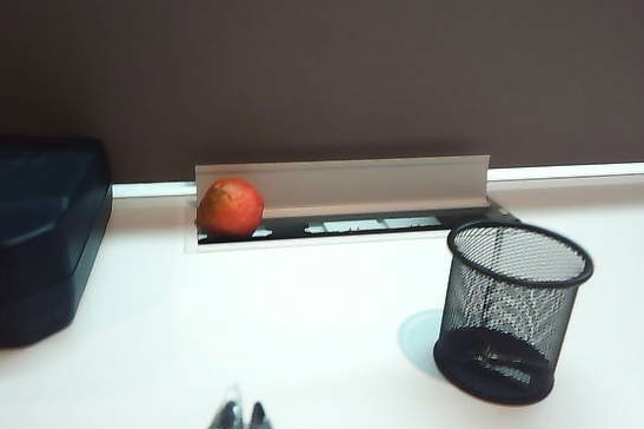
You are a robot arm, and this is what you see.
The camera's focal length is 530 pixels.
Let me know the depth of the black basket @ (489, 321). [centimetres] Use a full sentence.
The black basket @ (489, 321) is at a depth of 34.5 cm.
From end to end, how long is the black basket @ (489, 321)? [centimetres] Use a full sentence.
Judging from the image, the black basket @ (489, 321) is about 12.6 cm long.
